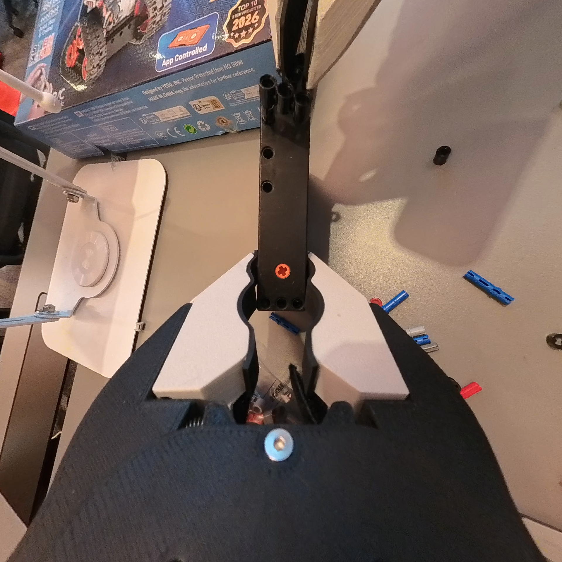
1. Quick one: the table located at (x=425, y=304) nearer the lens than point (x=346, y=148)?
Yep
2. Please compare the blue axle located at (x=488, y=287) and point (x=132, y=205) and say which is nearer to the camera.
The blue axle located at (x=488, y=287)
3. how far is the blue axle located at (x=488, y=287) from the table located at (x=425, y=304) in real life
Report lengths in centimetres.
3.0 centimetres
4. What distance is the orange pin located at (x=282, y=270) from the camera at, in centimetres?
11.6 centimetres
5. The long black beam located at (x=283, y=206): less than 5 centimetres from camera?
Nope
